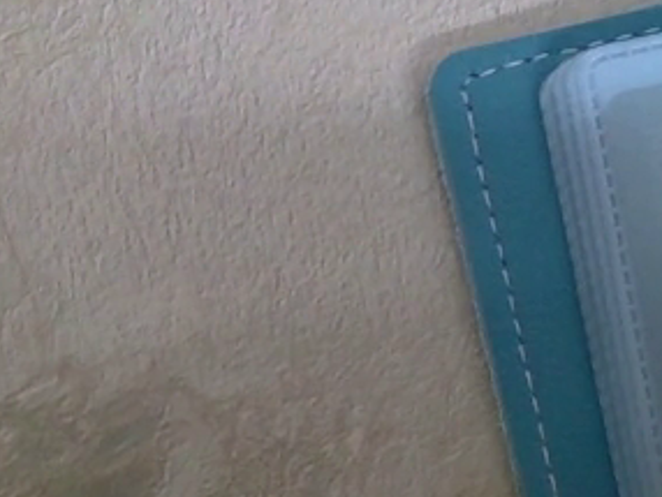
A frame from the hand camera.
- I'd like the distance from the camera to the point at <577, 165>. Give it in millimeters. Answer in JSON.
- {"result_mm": 100}
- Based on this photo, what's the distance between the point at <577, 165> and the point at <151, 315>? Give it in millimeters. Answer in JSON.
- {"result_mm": 50}
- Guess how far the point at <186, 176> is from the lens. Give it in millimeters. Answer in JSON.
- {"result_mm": 102}
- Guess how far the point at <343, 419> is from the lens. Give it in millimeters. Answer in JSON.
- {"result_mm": 106}
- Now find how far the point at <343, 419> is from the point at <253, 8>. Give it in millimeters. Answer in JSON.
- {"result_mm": 48}
